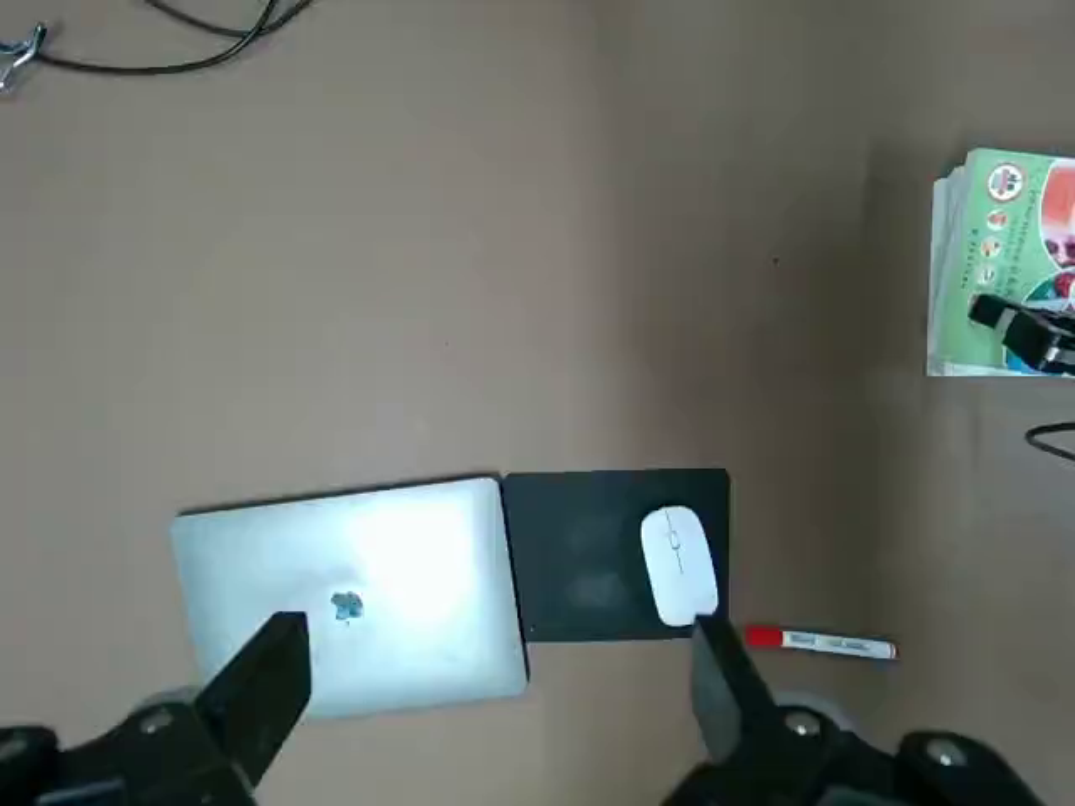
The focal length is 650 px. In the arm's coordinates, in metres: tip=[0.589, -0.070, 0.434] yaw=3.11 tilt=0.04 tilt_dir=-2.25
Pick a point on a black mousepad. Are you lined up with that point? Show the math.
Black mousepad: pixel (573, 521)
Going straight down, the gripper lands at: (528, 421)
Error right in the image ≈ 0.041 m
Error up in the image ≈ -0.092 m
Image right, in the arm's axes = (cos(yaw), sin(yaw)) = (cos(3.11), sin(3.11)) = (-1.000, 0.032)
Image up, in the arm's axes = (-sin(yaw), cos(yaw)) = (-0.032, -1.000)
Move = error right × image right + error up × image up = 0.041 × (-1.000, 0.032) + (-0.092) × (-0.032, -1.000) = (-0.038, 0.093) m
Goal = tip + move = (0.589, -0.070) + (-0.038, 0.093) = (0.551, 0.023) m
Distance to move = √((-0.038)² + 0.093²) = 0.100 m
Lined up (within 0.02 m)? 0.100 ≥ 0.02, so no
